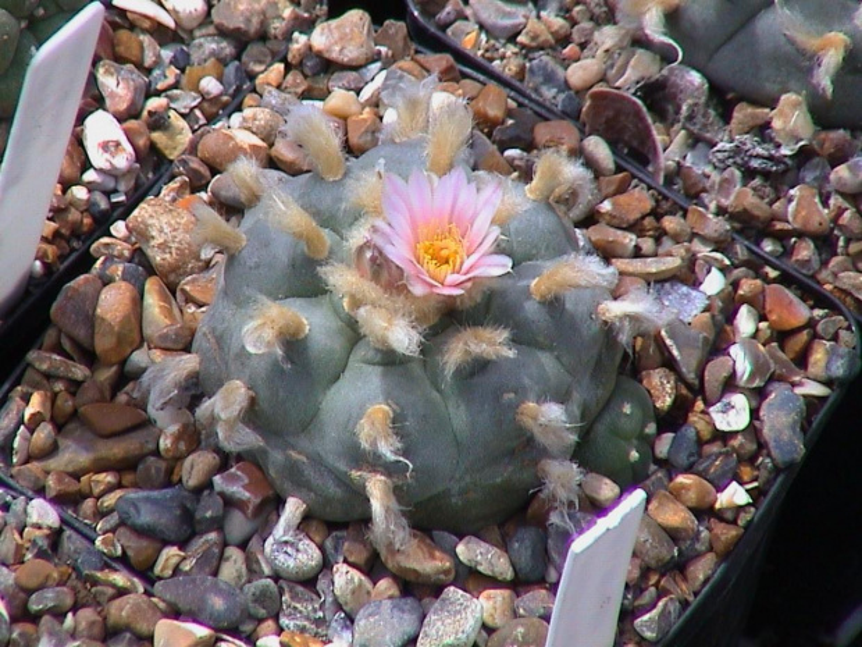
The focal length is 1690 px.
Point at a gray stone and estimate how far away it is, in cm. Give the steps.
Pixel: (205, 600)
Endpoints: (156, 583), (246, 614)
Size in pixels = sqrt((246 - 156)^2 + (614 - 583)^2) = 95 px
Real size: about 1.7 cm
Depth = focal length * real size / size in pixels = 1690 * 1.7 / 95 = 30.2 cm
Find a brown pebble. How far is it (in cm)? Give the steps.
Pixel: (420, 561)
Endpoints: (381, 551), (453, 571)
Size in pixels = sqrt((453 - 381)^2 + (571 - 551)^2) = 75 px
Real size: about 1.4 cm
Depth = focal length * real size / size in pixels = 1690 * 1.4 / 75 = 31.5 cm
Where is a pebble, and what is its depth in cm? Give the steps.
Pixel: (99, 450)
Endpoints: (36, 461), (157, 443)
Size in pixels = sqrt((157 - 36)^2 + (461 - 443)^2) = 122 px
Real size: about 2.4 cm
Depth = focal length * real size / size in pixels = 1690 * 2.4 / 122 = 33.2 cm
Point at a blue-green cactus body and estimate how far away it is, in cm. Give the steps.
Pixel: (419, 391)
Endpoints: (202, 324), (648, 420)
Size in pixels = sqrt((648 - 202)^2 + (420 - 324)^2) = 456 px
Real size: about 8.2 cm
Depth = focal length * real size / size in pixels = 1690 * 8.2 / 456 = 30.4 cm
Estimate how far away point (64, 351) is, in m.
0.347
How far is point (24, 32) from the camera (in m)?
0.362
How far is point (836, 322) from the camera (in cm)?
35.7
